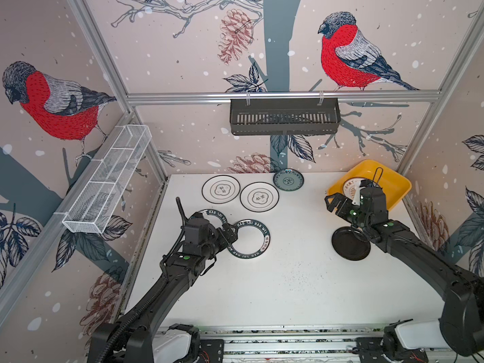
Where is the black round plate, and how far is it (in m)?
(349, 242), 0.968 m
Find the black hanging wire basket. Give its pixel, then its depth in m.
(248, 117), 0.952 m
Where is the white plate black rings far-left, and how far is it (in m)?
(216, 189), 1.171 m
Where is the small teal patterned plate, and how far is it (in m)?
(286, 179), 1.212 m
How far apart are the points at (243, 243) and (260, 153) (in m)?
0.449
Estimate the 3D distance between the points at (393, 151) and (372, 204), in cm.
65.0
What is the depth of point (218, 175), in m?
1.217
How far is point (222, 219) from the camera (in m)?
1.053
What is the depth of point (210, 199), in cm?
113.0
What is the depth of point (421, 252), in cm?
53.3
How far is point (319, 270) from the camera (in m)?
0.914
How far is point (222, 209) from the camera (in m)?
1.092
